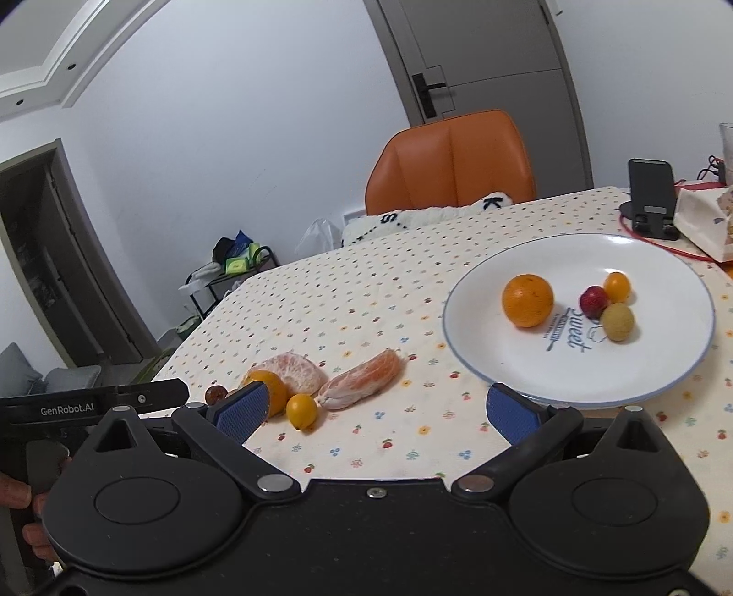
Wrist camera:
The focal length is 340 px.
am i right that the spot at pixel (404,217) is further from camera than the spot at pixel (177,228) No
What is the distance between the camera and the spot at pixel (464,99)? I need it in metres. A rough figure will do. 1.4 metres
Which is nearer to us in this shot, the spot at pixel (143,289) or the spot at pixel (156,52)? The spot at pixel (156,52)
What's the depth of the spot at pixel (325,182) in this frame? I need it in metres. A rough figure will do. 1.8 metres
Find the real distance, not the image one, between the spot at pixel (156,52) and the spot at pixel (325,182). I need it in metres. A rough figure will do. 1.5 metres
Guess how far the spot at pixel (388,54) is from the lens. I need it in metres. A rough figure will do. 1.4 metres
